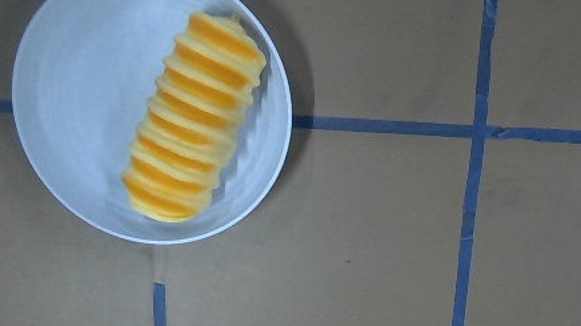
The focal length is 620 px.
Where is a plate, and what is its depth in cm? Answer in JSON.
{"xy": [97, 40], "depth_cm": 45.4}
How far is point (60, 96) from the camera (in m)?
0.461
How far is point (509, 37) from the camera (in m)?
0.456
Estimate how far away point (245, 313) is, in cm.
51.4
